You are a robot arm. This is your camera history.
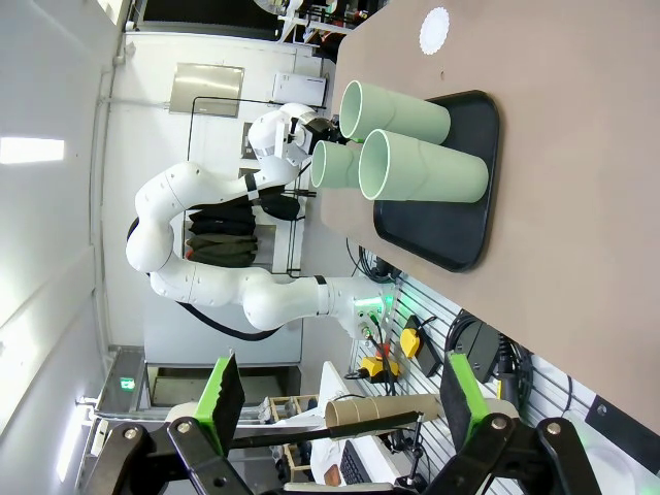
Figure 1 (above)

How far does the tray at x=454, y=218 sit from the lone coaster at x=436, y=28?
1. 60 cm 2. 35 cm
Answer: 2
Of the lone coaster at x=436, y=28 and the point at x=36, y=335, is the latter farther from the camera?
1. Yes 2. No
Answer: 1
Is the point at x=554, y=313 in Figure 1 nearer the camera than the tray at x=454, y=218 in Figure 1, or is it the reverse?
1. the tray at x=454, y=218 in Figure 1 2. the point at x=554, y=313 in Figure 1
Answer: 2
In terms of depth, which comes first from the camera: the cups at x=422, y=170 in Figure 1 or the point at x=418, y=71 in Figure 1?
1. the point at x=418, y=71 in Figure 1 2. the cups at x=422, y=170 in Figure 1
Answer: 2
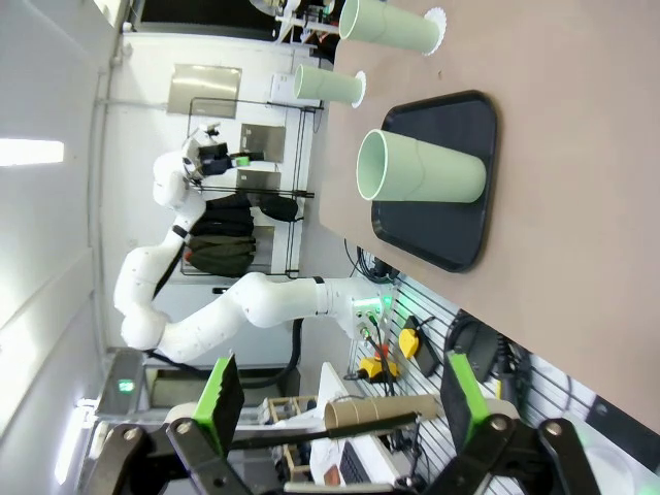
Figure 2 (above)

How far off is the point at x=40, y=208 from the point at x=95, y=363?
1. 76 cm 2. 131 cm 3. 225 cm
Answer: 3
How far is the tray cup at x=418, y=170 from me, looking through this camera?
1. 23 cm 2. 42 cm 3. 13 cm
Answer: 2
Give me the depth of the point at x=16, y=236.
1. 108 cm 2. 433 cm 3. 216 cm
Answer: 3
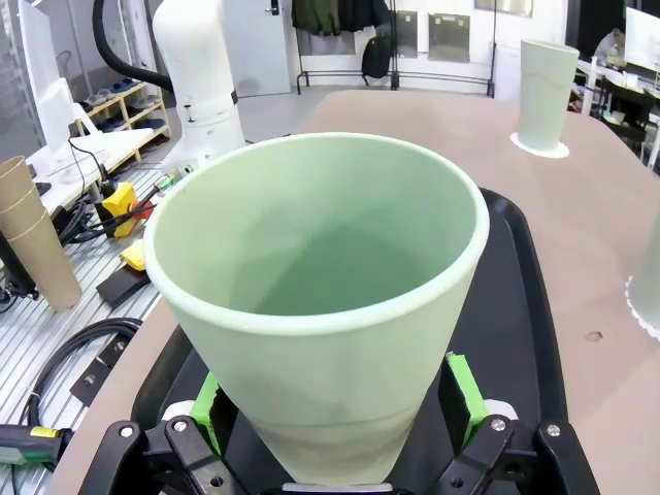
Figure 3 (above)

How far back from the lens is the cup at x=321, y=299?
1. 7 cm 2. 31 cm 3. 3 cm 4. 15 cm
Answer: 4
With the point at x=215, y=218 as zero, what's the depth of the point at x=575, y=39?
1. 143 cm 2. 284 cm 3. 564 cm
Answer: 2
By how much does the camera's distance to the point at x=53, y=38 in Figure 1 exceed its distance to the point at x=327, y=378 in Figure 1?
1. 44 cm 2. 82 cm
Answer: 2
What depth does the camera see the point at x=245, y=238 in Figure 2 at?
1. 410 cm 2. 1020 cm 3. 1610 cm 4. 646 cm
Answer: 1
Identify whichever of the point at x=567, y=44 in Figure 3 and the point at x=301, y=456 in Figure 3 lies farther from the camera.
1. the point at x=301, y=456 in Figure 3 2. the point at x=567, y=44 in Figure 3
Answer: 2
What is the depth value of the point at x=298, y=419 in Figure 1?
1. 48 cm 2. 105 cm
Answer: 2
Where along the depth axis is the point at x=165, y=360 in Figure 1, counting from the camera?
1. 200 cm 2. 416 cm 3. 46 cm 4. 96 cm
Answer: 2
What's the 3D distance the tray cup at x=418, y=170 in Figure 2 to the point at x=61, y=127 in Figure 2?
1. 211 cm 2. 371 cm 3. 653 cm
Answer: 2
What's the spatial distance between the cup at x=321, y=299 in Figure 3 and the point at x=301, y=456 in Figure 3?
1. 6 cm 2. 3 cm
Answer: 1
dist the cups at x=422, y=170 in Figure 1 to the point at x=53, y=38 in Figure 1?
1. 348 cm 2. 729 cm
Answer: 1
